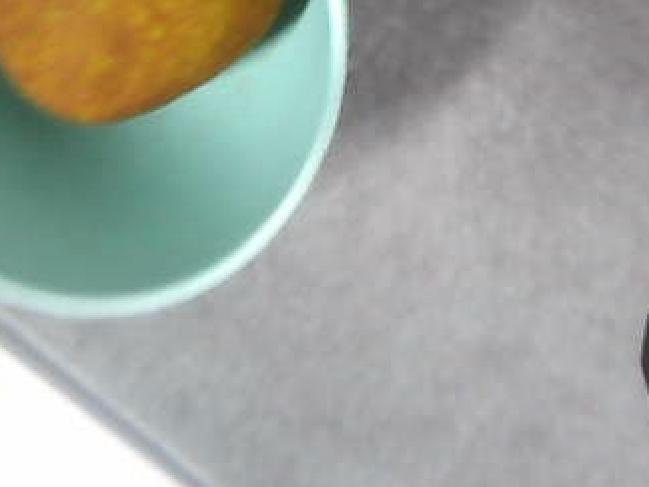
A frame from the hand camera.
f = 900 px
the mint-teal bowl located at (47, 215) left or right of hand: left
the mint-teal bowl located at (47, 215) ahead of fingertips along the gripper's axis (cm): 9
